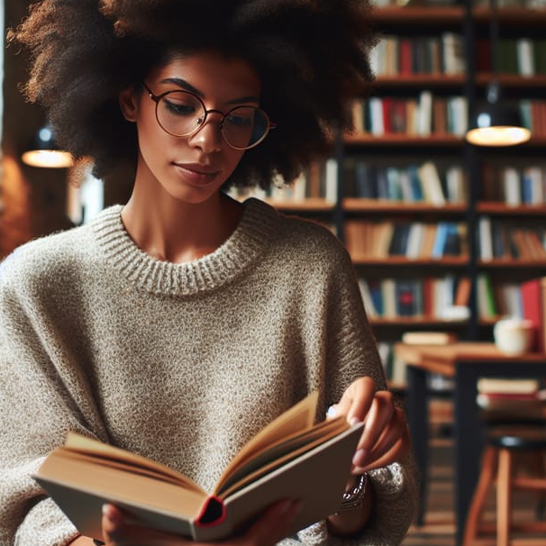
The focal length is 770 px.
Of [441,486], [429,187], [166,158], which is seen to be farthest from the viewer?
[429,187]

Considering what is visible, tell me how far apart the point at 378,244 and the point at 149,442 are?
405 cm

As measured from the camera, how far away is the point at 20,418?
39.5 inches

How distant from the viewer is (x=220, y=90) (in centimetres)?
101

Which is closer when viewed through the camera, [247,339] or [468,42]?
[247,339]

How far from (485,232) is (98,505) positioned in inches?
178

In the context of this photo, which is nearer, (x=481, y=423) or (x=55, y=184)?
(x=481, y=423)

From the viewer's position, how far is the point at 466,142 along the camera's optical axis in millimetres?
4958

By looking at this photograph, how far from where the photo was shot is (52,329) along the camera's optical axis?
104 centimetres

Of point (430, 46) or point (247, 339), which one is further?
point (430, 46)

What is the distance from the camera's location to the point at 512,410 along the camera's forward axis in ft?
10.5

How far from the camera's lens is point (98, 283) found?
1.08 meters

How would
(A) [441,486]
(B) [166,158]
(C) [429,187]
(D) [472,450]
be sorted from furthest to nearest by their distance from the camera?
1. (C) [429,187]
2. (A) [441,486]
3. (D) [472,450]
4. (B) [166,158]

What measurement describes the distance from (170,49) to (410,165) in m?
4.41

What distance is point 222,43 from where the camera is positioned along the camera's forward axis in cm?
104

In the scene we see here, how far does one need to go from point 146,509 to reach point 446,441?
15.1ft

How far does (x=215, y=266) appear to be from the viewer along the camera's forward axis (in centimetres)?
110

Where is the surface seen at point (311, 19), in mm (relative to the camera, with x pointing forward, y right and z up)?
(1096, 55, 362)

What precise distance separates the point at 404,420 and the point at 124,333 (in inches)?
16.0

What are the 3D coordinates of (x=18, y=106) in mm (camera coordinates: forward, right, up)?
(4915, -1628, 1063)

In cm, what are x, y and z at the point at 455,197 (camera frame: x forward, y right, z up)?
(498, 119, 49)

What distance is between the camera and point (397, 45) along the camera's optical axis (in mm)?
5049

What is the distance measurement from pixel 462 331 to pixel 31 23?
4.41 metres
